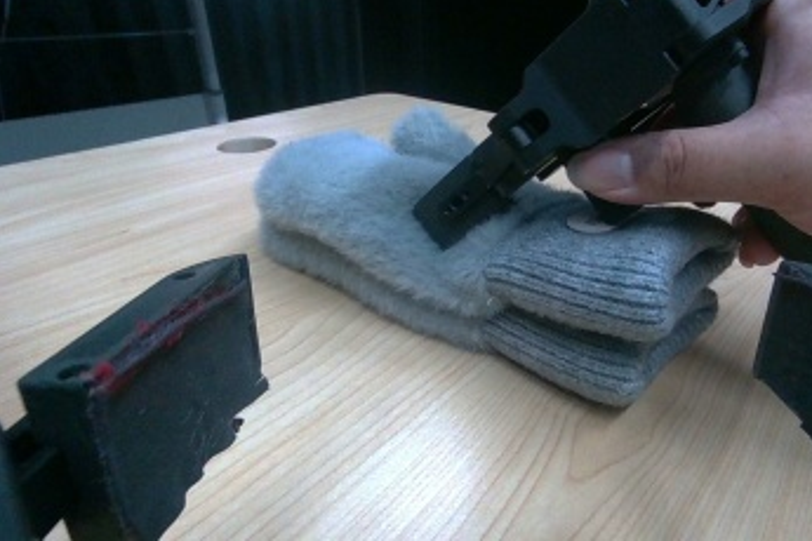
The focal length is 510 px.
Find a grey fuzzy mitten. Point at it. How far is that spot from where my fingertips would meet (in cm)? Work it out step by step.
Where the fingertips would meet: pixel (502, 293), depth ≈ 11.4 cm
Grey fuzzy mitten: pixel (589, 304), depth ≈ 16.7 cm
Forward = object depth − fingertip depth = 16.7 − 11.4 = 5.3 cm
Right of the fingertips ≈ 3.3 cm
Down from the fingertips ≈ 0.7 cm
Total distance = √(forward² + right² + down²) = √(5.3² + 3.3² + 0.7²) = 6.3 cm
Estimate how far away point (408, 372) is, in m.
0.198
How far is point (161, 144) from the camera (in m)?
0.455
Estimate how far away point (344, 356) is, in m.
0.205
